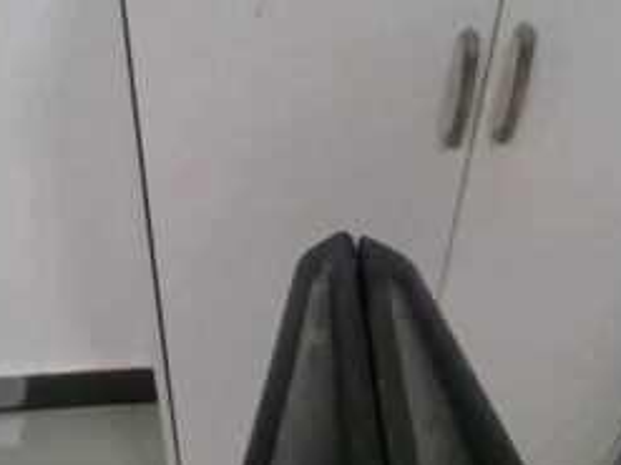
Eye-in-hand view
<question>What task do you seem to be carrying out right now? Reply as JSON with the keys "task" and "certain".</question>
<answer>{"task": "possibly approaching a cabinet to open one of its doors", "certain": false}</answer>
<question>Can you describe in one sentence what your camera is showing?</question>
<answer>My closed dark gripper fingers point toward a white cabinet with two doors and metal handles, next to a white wall with a dark baseboard.</answer>
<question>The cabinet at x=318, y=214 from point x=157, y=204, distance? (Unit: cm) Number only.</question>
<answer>12.0</answer>
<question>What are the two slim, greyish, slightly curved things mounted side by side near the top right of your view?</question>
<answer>They are door handles.</answer>
